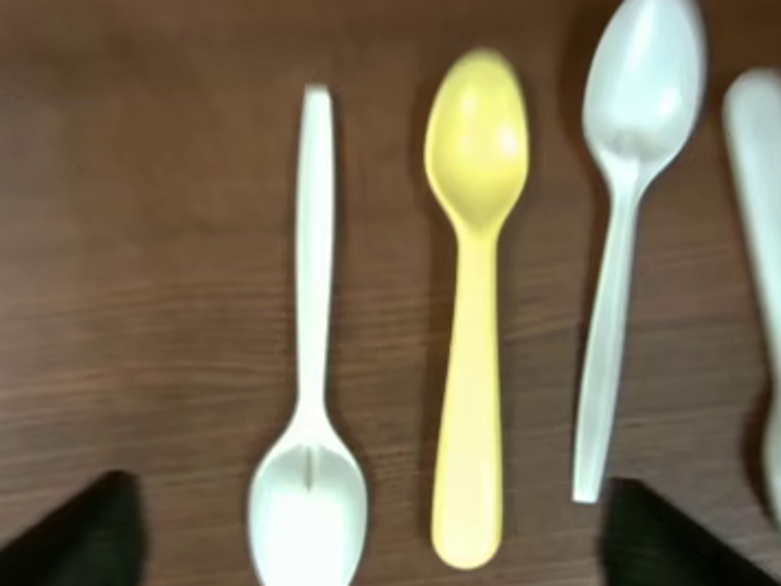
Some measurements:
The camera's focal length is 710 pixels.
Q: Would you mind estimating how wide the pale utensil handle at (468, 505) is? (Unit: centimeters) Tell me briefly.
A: Around 1.7 cm across.
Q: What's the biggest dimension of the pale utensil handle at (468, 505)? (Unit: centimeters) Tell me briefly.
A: 10.3 cm, roughly.
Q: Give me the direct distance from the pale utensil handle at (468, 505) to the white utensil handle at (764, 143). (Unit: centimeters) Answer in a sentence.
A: They're about 15.6 cm apart.
